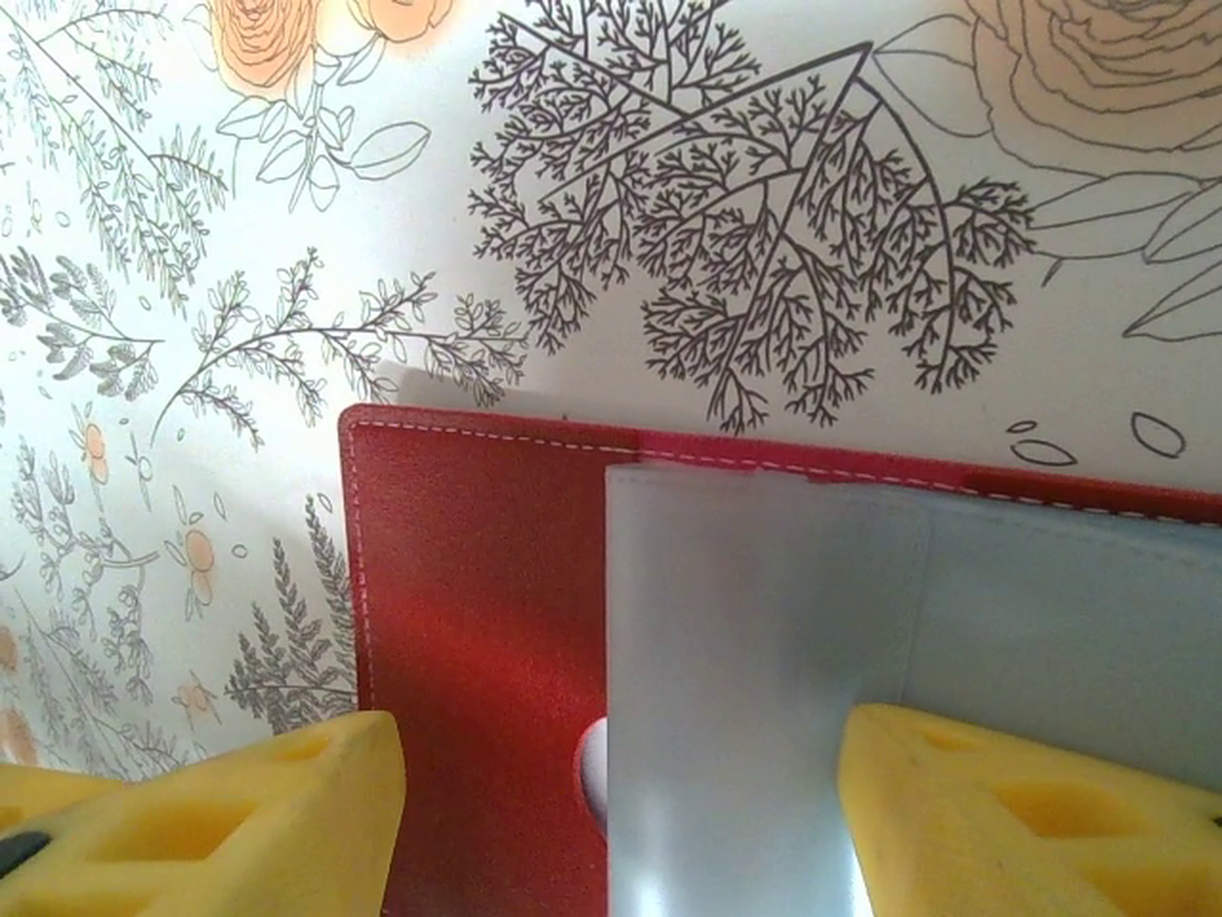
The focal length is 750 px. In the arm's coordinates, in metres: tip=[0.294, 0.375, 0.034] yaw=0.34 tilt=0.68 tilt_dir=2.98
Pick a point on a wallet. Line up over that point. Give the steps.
Wallet: pixel (527, 553)
Where the gripper would land: (678, 703)
Error right in the image ≈ -0.026 m
Error up in the image ≈ 0.018 m
Image right, in the arm's axes = (cos(yaw), sin(yaw)) = (cos(0.34), sin(0.34)) = (0.943, 0.333)
Image up, in the arm's axes = (-sin(yaw), cos(yaw)) = (-0.333, 0.943)
Move = error right × image right + error up × image up = -0.026 × (0.943, 0.333) + 0.018 × (-0.333, 0.943) = (-0.031, 0.008) m
Goal = tip + move = (0.294, 0.375) + (-0.031, 0.008) = (0.263, 0.383) m
Length of the move = √((-0.031)² + 0.008²) = 0.032 m
Lined up before the move (within 0.02 m)? 0.032 ≥ 0.02, so no
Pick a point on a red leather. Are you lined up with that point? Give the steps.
Red leather: pixel (478, 539)
Where the gripper would land: (678, 703)
Error right in the image ≈ -0.037 m
Error up in the image ≈ 0.018 m
Image right, in the arm's axes = (cos(yaw), sin(yaw)) = (cos(0.34), sin(0.34)) = (0.943, 0.333)
Image up, in the arm's axes = (-sin(yaw), cos(yaw)) = (-0.333, 0.943)
Move = error right × image right + error up × image up = -0.037 × (0.943, 0.333) + 0.018 × (-0.333, 0.943) = (-0.041, 0.005) m
Goal = tip + move = (0.294, 0.375) + (-0.041, 0.005) = (0.253, 0.380) m
Length of the move = √((-0.041)² + 0.005²) = 0.041 m
Lined up (within 0.02 m)? 0.041 ≥ 0.02, so no
